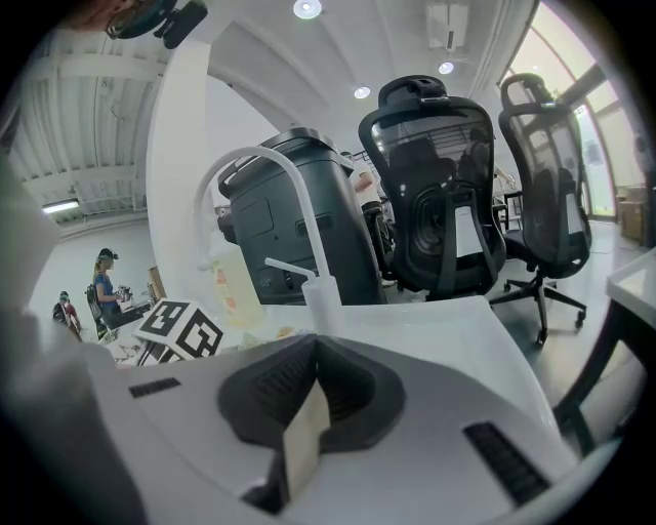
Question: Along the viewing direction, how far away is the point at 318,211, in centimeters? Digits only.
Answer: 48

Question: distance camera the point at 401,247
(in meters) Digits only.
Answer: 0.54

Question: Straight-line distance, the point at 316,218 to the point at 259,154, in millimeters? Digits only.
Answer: 295

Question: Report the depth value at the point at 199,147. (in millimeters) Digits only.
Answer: 461

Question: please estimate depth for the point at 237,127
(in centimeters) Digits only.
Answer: 152

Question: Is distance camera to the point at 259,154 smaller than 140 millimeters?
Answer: no

